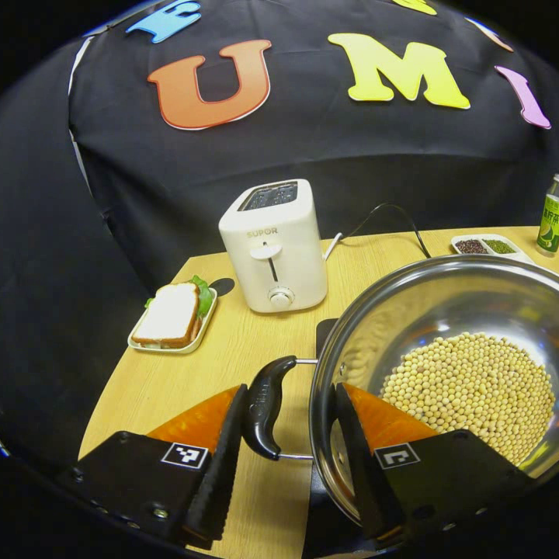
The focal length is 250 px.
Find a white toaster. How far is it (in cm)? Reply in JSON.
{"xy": [268, 226], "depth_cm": 25.5}
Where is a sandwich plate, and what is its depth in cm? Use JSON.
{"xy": [189, 348], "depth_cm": 28.2}
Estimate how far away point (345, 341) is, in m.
0.152
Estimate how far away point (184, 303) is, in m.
0.323
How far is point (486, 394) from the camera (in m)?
0.144
